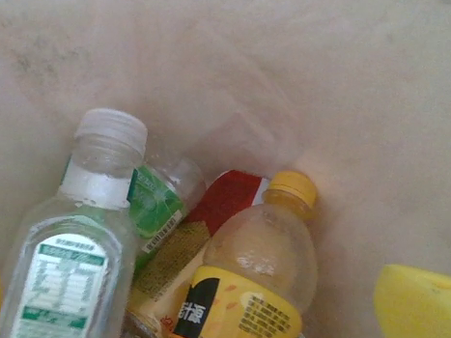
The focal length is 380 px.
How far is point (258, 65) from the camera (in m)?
0.180
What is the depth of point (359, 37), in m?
0.131
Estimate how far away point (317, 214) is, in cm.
23.2
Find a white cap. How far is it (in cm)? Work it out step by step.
Location: (117, 125)
Edges: (81, 120), (146, 137)
Apparent size = sqrt((146 - 81)**2 + (137 - 120)**2) = 67 px
Physical size ~ 3.8 cm
Distance = focal length * physical size / apparent size = 380 * 3.8 / 67 = 21.6 cm
